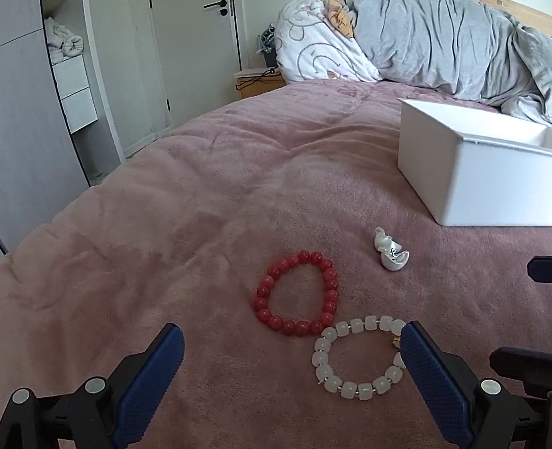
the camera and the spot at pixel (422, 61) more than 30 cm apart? yep
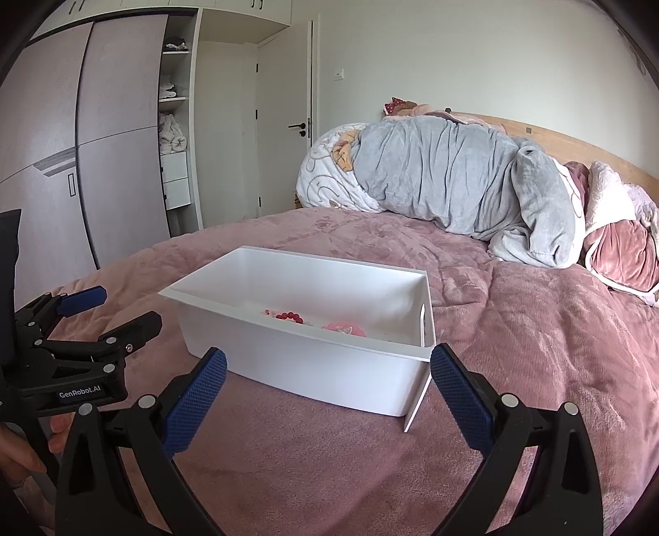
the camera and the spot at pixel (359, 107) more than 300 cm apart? nope
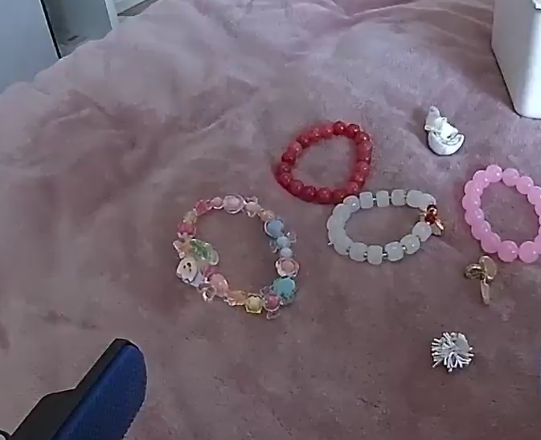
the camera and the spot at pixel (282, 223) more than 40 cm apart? nope
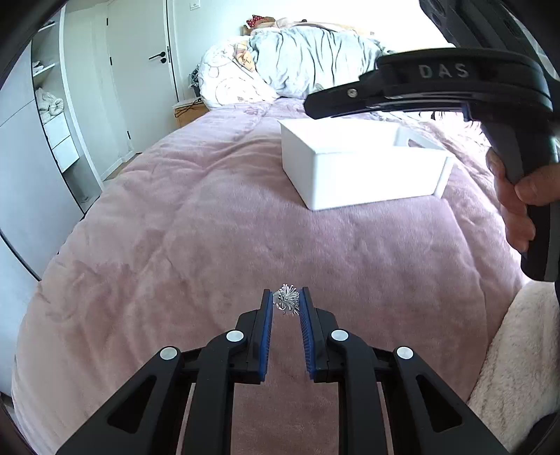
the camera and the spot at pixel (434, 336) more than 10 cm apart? yep
